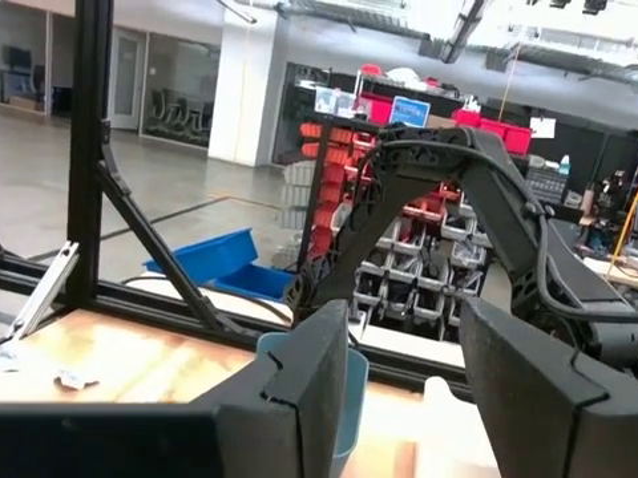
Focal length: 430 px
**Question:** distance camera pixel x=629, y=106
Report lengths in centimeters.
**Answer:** 471.1

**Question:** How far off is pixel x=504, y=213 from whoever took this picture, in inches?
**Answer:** 13.3

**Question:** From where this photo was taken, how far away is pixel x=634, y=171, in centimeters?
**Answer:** 439.8

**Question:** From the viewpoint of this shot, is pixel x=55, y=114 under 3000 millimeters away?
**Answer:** no

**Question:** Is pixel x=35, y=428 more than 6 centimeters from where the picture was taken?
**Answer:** no

